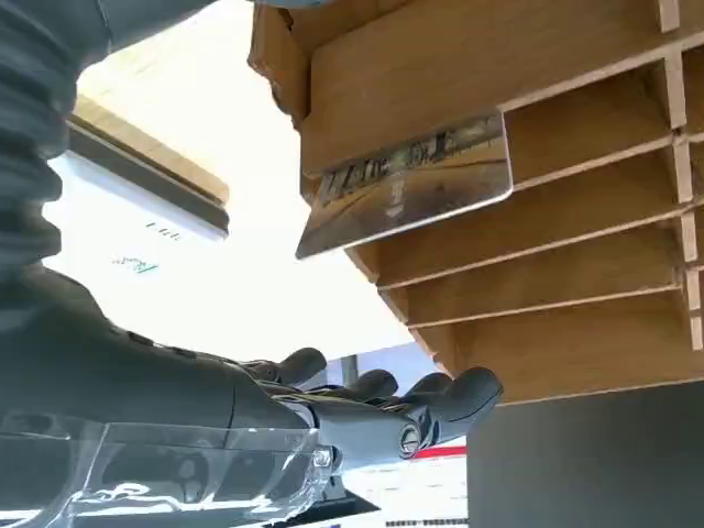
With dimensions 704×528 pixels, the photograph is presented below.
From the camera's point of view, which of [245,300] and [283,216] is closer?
[283,216]

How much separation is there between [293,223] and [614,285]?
23.2cm

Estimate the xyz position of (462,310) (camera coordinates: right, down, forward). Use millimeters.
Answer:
(43, 18, 183)

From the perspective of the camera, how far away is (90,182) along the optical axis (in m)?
0.237

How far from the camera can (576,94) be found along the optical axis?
13.6cm

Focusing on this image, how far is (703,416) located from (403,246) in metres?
0.179

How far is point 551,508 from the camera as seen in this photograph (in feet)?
0.790

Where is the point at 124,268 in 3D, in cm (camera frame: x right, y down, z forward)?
(-14.9, 0.3, 32.3)

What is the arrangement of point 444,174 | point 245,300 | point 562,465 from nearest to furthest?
1. point 444,174
2. point 562,465
3. point 245,300

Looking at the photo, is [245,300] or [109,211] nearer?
[109,211]

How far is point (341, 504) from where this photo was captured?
1461 millimetres

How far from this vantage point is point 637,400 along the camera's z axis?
0.778 feet

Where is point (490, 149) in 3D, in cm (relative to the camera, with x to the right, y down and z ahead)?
(3.2, -2.7, 11.0)

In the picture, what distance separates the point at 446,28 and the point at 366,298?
386 millimetres

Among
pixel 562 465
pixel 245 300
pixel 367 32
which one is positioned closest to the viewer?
pixel 367 32

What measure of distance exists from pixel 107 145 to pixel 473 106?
19.6cm

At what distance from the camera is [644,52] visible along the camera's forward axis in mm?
103

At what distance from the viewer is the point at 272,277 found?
43.7 centimetres

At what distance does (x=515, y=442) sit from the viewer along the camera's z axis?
0.266 metres

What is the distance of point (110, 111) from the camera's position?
233mm

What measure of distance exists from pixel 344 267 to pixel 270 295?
9.7 cm

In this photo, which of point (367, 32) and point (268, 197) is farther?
point (268, 197)
